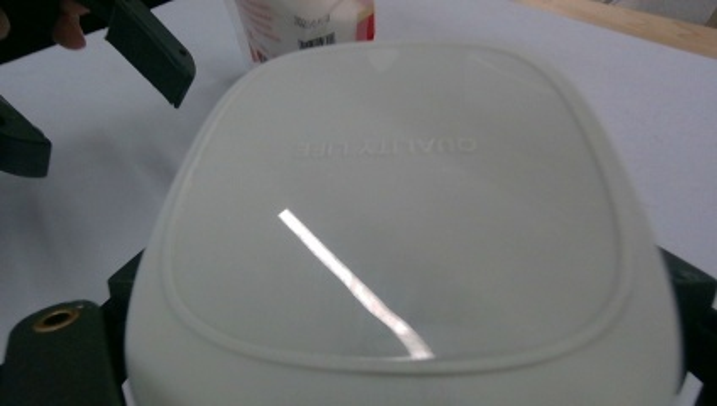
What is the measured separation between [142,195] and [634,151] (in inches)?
11.50

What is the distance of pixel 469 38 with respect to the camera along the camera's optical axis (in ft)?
0.997

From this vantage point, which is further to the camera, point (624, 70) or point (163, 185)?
point (624, 70)

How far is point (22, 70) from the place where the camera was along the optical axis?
1.116ft

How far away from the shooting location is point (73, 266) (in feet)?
0.649

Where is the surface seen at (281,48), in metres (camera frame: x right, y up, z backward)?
(-0.046, 0.094, -0.223)

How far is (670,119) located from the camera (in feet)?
0.723

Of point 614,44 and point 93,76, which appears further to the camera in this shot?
point 93,76

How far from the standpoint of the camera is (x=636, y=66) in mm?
256

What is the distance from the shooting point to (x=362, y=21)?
219 millimetres

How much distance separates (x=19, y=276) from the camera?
7.79 inches

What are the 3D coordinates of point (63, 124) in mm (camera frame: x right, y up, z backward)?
(-228, 61, -283)

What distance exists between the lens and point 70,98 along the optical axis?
30.5cm

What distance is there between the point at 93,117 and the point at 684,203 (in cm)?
38.8

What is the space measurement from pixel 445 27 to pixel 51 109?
336 millimetres

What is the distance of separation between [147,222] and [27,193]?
0.099 meters

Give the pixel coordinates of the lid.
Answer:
(355,286)

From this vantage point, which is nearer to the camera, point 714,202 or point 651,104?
point 714,202
